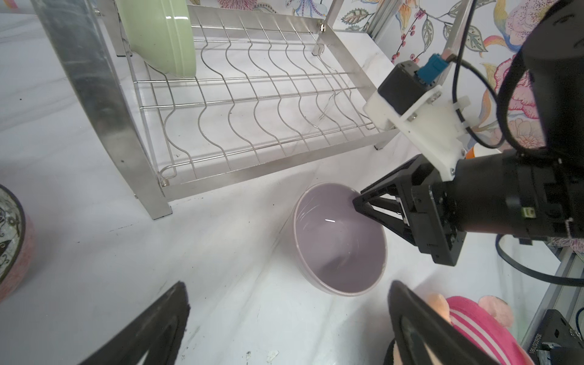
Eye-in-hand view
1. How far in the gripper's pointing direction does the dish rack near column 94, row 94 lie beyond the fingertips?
5.7 centimeters or so.
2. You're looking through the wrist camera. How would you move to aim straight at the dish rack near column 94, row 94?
Needs 10.4 centimeters to the left and 7.6 centimeters up to point at the dish rack near column 94, row 94.
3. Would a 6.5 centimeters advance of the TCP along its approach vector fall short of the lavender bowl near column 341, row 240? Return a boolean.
True
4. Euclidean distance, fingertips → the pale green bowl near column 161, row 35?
Looks like 26.9 centimeters.
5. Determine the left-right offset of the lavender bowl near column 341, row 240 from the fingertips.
I'd say 7.3 centimeters to the right.
